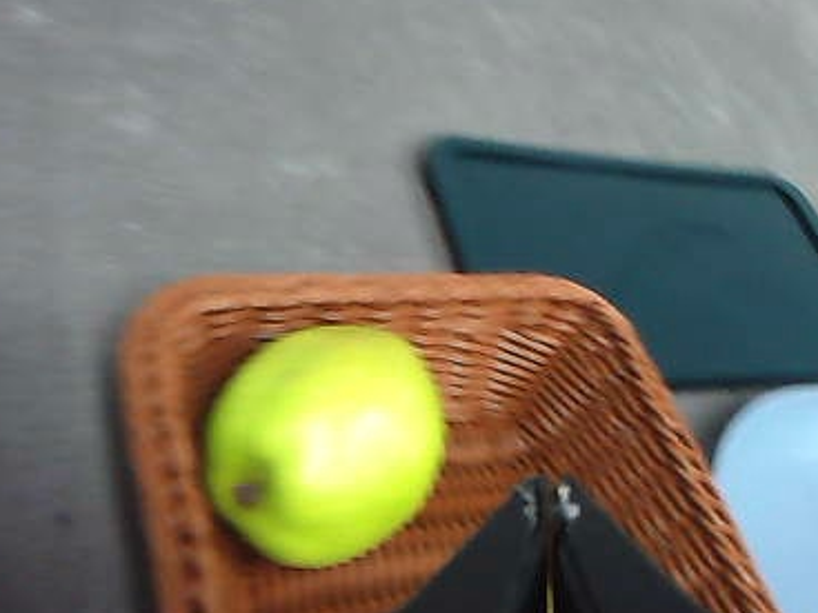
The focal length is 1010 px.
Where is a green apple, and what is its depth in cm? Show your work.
Location: (327, 423)
Edge pixels: (326, 327), (326, 565)
Size in the image = 565 - 327 = 238 px
Real size ≈ 7.3 cm
Depth = focal length · real size / size in the image = 1010 · 7.3 / 238 = 31.0 cm
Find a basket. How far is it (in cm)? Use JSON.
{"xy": [550, 385], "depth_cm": 41.8}
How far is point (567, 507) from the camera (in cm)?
11.9
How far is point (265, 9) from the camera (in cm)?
54.5
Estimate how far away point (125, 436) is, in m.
0.354
